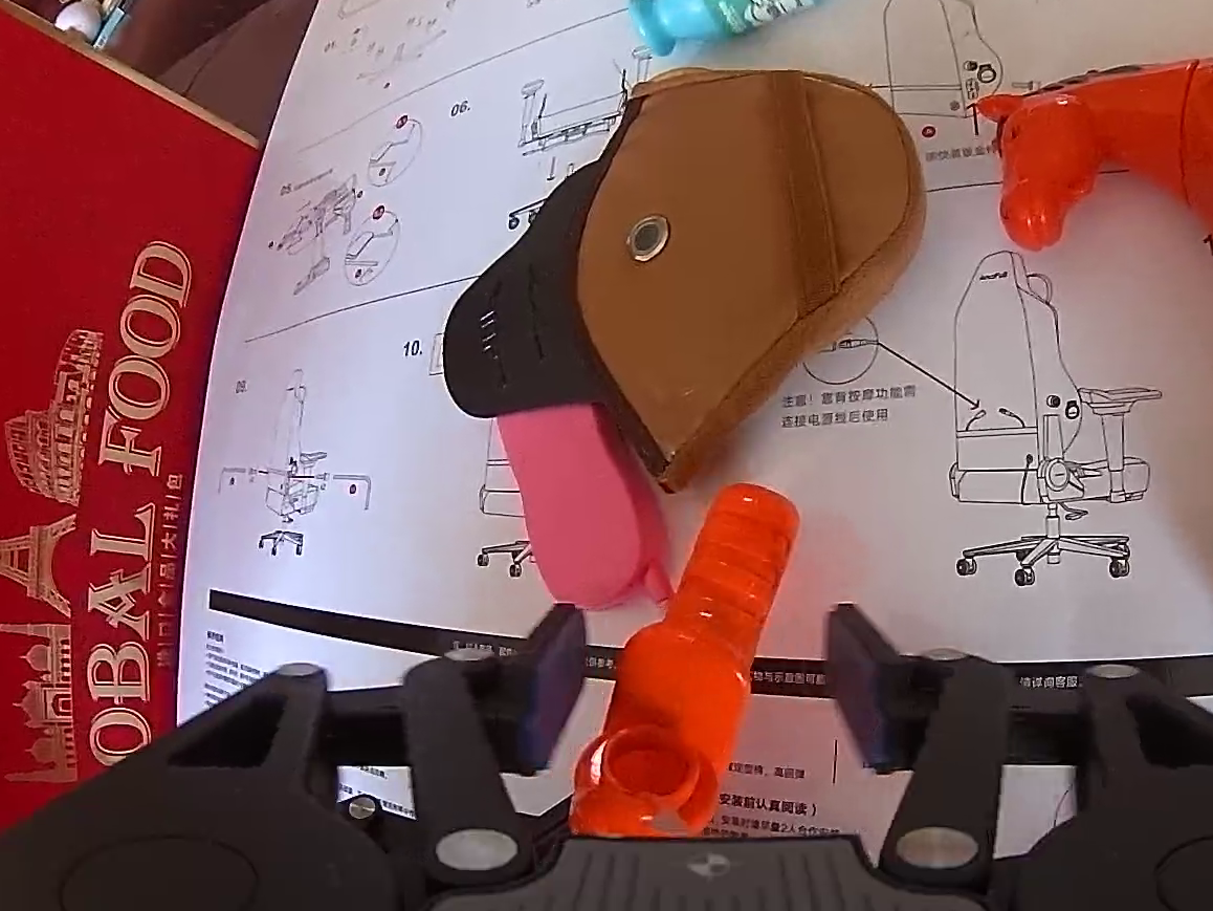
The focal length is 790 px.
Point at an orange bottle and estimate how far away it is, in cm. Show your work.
Position in the image: (704, 631)
Endpoints: (625, 646), (751, 685)
Size in the image = √((751 − 625)² + (685 − 646)²) = 132 px
Real size ≈ 2.2 cm
Depth = focal length × real size / size in the image = 790 × 2.2 / 132 = 13.2 cm
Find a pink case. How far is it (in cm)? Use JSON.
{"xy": [583, 511], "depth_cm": 21.0}
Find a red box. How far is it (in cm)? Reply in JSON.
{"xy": [39, 427], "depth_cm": 26.5}
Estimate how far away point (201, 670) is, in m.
0.310
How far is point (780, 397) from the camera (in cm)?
21.0
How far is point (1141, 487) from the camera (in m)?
0.164
